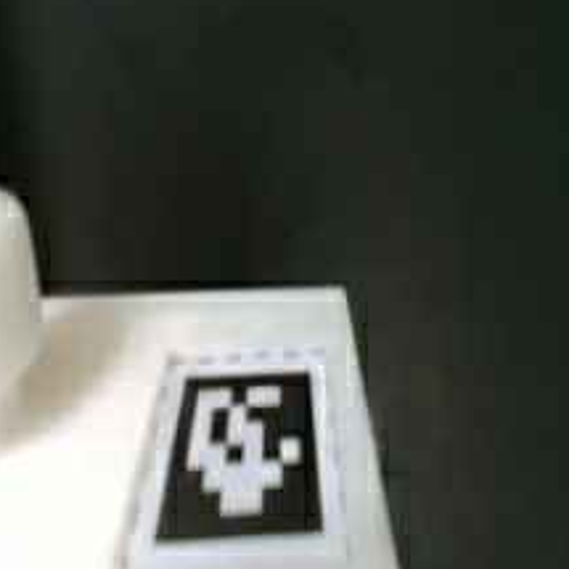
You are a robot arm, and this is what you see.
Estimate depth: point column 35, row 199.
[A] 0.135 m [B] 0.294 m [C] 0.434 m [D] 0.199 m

A

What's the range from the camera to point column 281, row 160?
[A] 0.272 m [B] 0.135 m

B

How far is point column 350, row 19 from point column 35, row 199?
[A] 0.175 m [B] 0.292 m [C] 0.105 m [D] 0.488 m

C

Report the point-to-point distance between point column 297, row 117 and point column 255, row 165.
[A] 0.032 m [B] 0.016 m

B

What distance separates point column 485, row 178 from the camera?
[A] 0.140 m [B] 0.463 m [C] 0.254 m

A

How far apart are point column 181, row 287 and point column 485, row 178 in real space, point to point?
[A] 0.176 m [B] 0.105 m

B

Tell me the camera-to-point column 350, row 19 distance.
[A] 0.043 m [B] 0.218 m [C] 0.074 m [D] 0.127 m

D

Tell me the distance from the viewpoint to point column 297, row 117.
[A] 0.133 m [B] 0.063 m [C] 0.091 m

A

